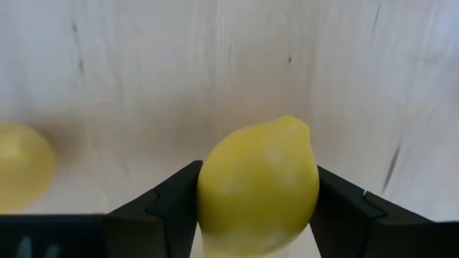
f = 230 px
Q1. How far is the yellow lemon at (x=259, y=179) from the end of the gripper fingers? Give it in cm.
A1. Approximately 3.6 centimeters.

